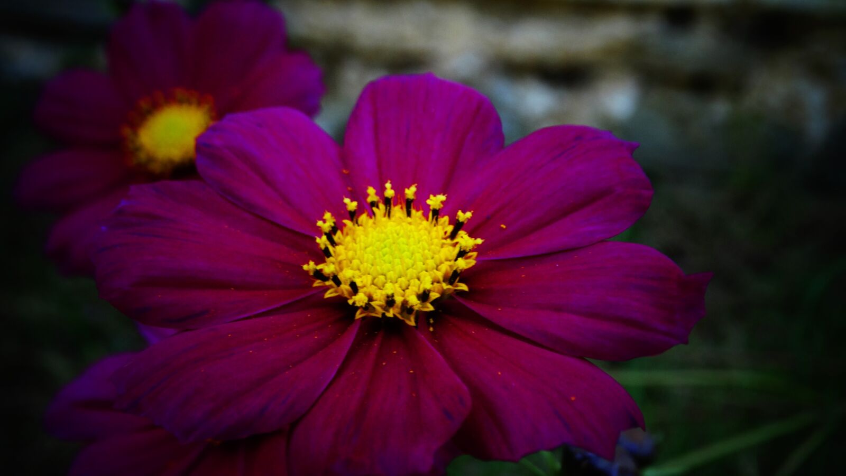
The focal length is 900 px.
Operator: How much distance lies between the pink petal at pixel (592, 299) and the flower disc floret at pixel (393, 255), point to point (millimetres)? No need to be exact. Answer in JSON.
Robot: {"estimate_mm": 22}
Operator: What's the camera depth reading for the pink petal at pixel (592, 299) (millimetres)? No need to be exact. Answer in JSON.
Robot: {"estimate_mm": 85}
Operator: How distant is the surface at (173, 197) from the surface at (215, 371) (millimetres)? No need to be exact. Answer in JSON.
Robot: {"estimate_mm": 21}
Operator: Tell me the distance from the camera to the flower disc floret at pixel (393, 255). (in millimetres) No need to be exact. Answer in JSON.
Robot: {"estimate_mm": 95}
